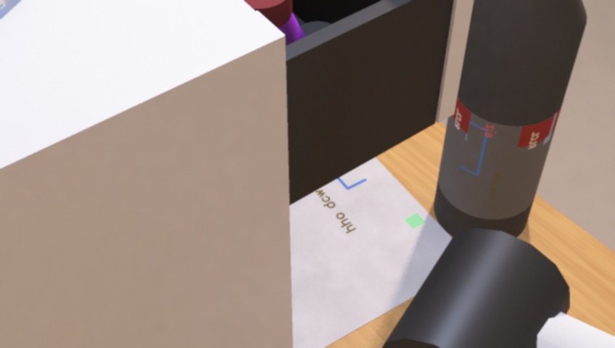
Q: From this vantage point, how far off is the spot at pixel (x=547, y=193), in cm?
A: 176.7 centimeters
Q: nearer the camera? the spot at pixel (x=537, y=180) or the spot at pixel (x=30, y=132)
A: the spot at pixel (x=30, y=132)
Q: I'm wondering how far the spot at pixel (x=30, y=132) is from the spot at pixel (x=453, y=14). Use cm.
A: 22.4 centimeters
Q: Is the camera closer to the spot at pixel (x=89, y=231) than to the spot at pixel (x=316, y=172)?
A: yes
Q: What's the camera's distance to the spot at pixel (x=453, y=14), in cm?
A: 42.7 centimeters
Q: Give me the depth of the spot at pixel (x=591, y=254). Use cm.
A: 79.1 centimeters
Q: distance from the spot at pixel (x=591, y=254) to the spot at pixel (x=547, y=193), in cm?
A: 100.3 centimeters
